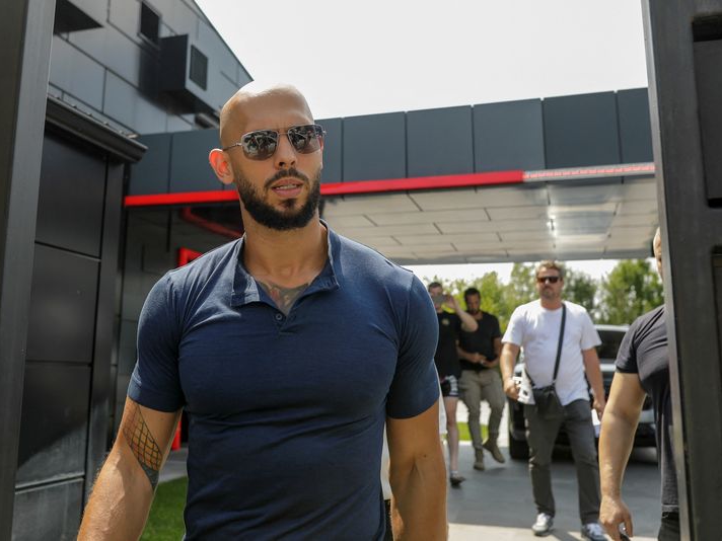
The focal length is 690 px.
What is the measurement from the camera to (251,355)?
171 cm

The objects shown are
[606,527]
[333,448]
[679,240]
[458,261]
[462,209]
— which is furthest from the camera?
[458,261]

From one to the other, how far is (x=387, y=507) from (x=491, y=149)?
7.40 meters

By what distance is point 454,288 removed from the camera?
122 feet

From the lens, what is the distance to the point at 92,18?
388 inches

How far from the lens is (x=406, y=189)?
32.4 ft

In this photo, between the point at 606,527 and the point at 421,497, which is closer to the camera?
the point at 421,497

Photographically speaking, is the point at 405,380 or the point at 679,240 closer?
the point at 679,240

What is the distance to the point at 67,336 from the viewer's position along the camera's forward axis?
521 centimetres

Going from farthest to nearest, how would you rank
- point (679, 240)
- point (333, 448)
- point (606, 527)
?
point (606, 527), point (333, 448), point (679, 240)

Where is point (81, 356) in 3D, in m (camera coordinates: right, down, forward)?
(-2.19, 0.67, 5.35)

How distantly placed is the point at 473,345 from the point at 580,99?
3.62 metres

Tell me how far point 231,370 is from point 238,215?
10.9 m

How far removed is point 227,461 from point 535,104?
858 cm

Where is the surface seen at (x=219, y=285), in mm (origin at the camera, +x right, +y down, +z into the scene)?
(-386, 40, 1869)

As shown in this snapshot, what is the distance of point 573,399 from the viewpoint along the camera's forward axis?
5.75m

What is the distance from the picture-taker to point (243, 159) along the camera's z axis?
6.42ft

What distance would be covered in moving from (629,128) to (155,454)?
8.75 m

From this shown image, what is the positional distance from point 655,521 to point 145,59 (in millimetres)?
10821

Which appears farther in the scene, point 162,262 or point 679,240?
point 162,262

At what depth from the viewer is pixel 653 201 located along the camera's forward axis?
1085 centimetres

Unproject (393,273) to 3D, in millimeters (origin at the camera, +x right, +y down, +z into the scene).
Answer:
(93, 7, 1930)

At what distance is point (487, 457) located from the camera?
10.4 meters
